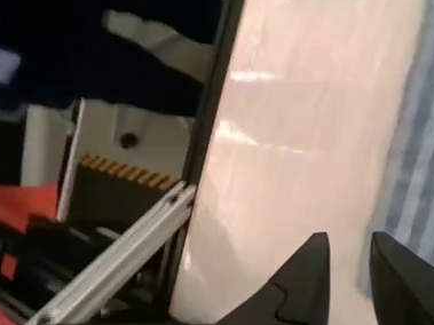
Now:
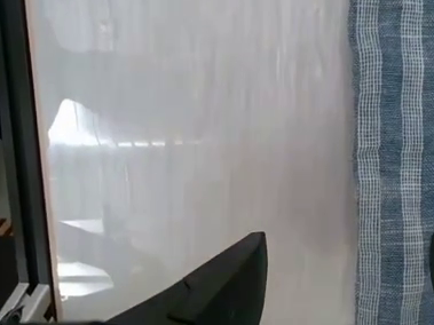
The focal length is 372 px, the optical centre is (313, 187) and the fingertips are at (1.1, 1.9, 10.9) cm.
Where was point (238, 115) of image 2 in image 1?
[329, 130]
